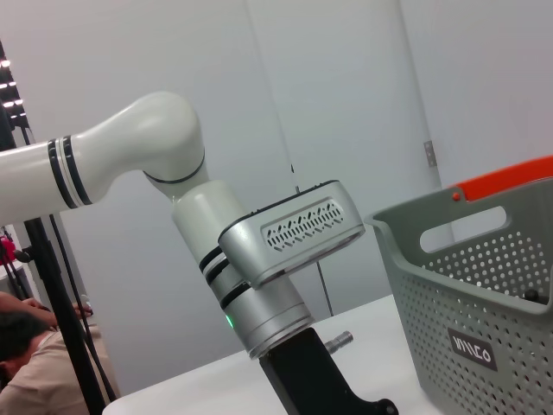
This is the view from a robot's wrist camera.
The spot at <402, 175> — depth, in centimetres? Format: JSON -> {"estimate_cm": 94.8}
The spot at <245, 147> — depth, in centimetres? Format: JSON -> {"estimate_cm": 93.0}
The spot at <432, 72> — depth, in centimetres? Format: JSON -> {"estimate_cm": 85.8}
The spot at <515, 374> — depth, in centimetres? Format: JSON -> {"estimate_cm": 36.7}
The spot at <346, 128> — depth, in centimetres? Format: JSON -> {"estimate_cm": 93.5}
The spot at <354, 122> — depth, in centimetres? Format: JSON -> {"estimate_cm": 93.4}
